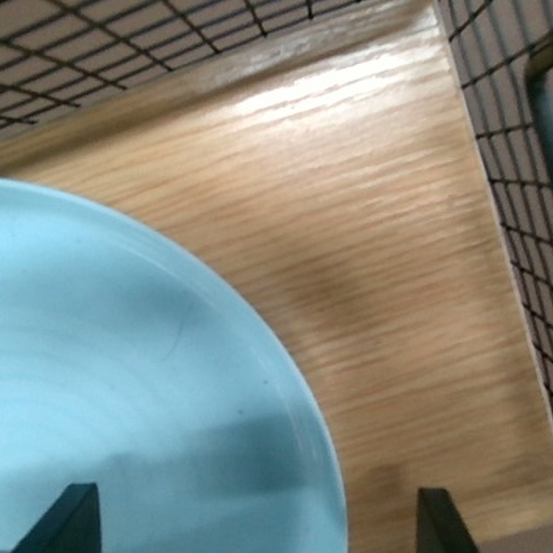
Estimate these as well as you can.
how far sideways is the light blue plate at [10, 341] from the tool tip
Should be 7.1 cm to the left.

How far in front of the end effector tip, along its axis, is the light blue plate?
1.0 cm ahead.

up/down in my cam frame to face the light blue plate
The answer is up.

